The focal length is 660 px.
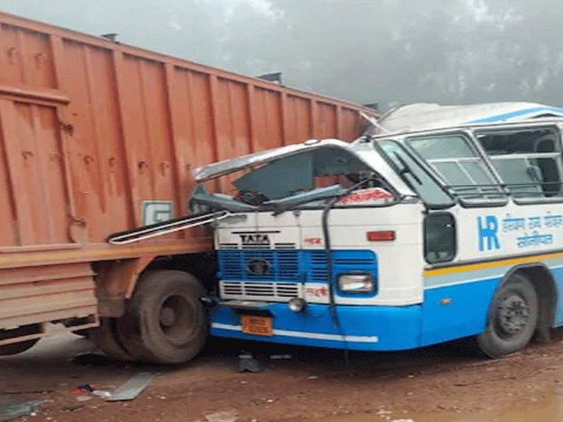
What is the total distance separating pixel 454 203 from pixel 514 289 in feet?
4.03

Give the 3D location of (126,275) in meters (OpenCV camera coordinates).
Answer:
(-1.32, 0.55, 5.64)

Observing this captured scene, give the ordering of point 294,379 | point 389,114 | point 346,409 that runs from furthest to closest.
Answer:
point 389,114 > point 294,379 > point 346,409

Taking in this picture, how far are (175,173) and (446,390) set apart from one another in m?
3.06

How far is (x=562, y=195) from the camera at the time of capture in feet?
21.1

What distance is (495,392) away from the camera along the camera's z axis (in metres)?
4.99

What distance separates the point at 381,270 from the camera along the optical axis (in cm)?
509

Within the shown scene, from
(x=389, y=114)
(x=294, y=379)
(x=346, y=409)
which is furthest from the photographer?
(x=389, y=114)

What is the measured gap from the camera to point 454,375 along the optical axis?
5512 millimetres

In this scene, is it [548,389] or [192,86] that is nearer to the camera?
[548,389]

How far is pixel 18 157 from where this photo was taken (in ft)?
16.1

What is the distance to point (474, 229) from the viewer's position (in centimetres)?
556

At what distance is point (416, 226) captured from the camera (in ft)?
16.7

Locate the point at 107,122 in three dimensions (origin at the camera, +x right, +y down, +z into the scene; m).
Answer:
(-1.49, -0.75, 5.64)

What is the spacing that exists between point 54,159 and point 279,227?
1.91 metres

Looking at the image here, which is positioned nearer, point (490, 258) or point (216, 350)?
point (490, 258)

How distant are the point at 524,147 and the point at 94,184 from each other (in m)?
4.08

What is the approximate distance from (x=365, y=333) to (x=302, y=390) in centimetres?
69

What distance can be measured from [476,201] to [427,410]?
1.89 metres

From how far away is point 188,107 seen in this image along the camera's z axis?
20.9ft

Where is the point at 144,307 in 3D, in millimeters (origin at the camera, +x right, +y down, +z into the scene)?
(-1180, 830, 5714)

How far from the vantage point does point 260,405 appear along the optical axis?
4.90 meters
